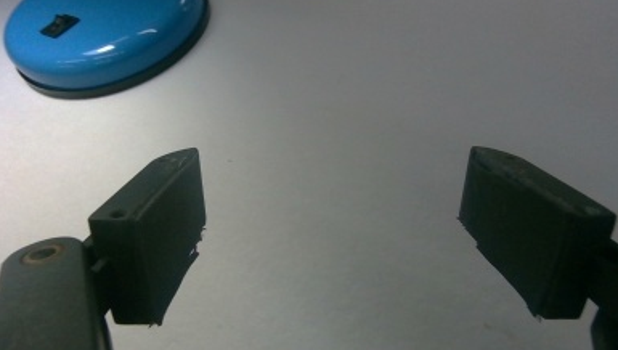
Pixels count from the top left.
**Question:** Find the distance between the point at (117, 257) and the camera. Give it in cm.
**Answer:** 7 centimeters

**Question:** Find the distance between the point at (182, 341) and the camera. Give it in cm.
**Answer:** 14 centimeters

**Question:** Find the distance between the point at (309, 318) and the camera. Give it in cm.
**Answer:** 14 centimeters

**Question:** Find the distance between the point at (482, 45) and the camera. Give it in cm.
**Answer:** 21 centimeters

